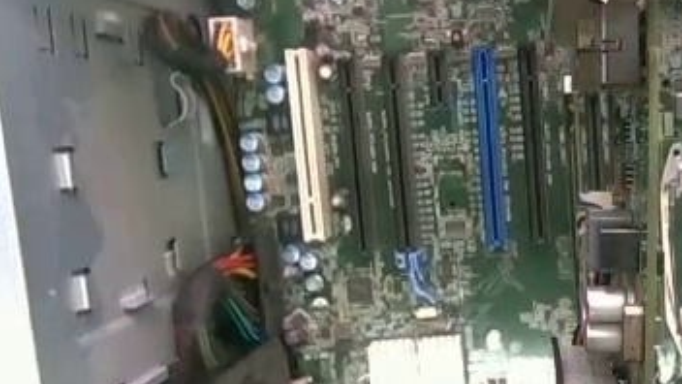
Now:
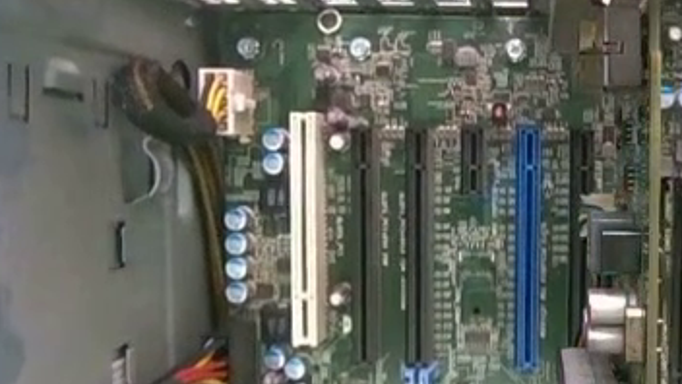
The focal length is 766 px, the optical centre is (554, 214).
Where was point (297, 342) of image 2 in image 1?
[308, 238]
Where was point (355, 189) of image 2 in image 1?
[344, 110]
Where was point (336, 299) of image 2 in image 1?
[337, 202]
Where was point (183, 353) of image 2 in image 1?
[217, 249]
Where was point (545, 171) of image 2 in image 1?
[499, 84]
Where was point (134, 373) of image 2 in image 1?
[182, 261]
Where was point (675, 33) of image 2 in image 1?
out of view
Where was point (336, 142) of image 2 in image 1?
[324, 72]
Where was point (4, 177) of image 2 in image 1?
[77, 99]
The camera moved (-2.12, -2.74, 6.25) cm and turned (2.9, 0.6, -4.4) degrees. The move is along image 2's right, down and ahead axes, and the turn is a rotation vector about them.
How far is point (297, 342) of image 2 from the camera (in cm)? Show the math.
In image 1: (308, 238)
Lens distortion: small
Without the rotation = (308, 238) rotated by (-2.9, -0.6, 4.4) degrees = (296, 258)
Parallax in y = 258 − 342 = -84 px
Pixels from centre = 258 − 214 = 44 px
Depth = (focal length × move down − pixels from centre × move ahead) ÷ parallax = (766 × (-2.74) − 44 × 6.25) ÷ (-84) = (-2098.84 − 275) ÷ (-84) = -2373.84 ÷ (-84) = 28.3 cm
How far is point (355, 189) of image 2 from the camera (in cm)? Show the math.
In image 1: (344, 110)
Lens distortion: small
Without the rotation = (344, 110) rotated by (-2.9, -0.6, 4.4) degrees = (344, 133)
Parallax in y = 133 − 189 = -56 px
Pixels from centre = 133 − 214 = -81 px
Depth = (focal length × move down − pixels from centre × move ahead) ÷ parallax = (766 × (-2.74) − (-81) × 6.25) ÷ (-56) = (-2098.84 − (-506.25)) ÷ (-56) = -1592.59 ÷ (-56) = 28.4 cm
